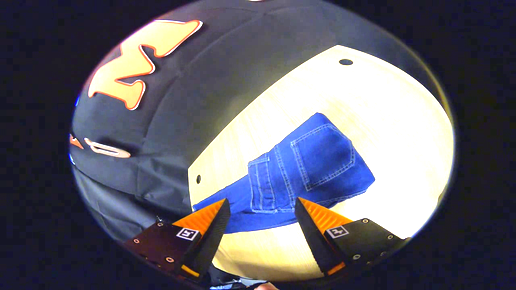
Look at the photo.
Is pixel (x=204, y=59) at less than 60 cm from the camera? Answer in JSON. {"value": true}
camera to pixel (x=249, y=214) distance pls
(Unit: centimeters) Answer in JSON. {"value_cm": 31.0}
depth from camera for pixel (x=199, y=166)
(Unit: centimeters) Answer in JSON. {"value_cm": 61.9}
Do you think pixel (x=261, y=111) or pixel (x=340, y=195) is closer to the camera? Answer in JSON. {"value": "pixel (x=340, y=195)"}
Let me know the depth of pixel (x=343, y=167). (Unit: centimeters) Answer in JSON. {"value_cm": 20.0}
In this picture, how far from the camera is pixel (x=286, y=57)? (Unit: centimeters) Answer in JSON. {"value_cm": 34.5}
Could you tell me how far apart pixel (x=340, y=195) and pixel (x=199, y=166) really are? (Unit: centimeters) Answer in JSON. {"value_cm": 62.7}
